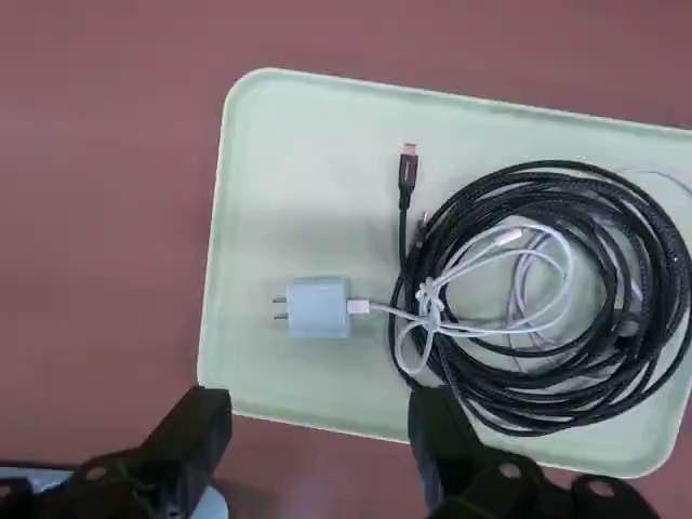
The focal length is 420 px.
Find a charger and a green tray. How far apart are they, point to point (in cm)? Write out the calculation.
Charger: pixel (317, 308), depth ≈ 31.5 cm
Green tray: pixel (291, 162), depth ≈ 31.4 cm
Offset in the image plane ≈ 11.1 cm
Depth offset = 31.5 − 31.4 = 0.1 cm
Total distance = √(offset in the image plane² + depth offset²) = √(11.1² + 0.1²) = 11.1 cm
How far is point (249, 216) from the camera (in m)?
0.321
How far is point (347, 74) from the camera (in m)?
0.303
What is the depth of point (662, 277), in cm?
29.2
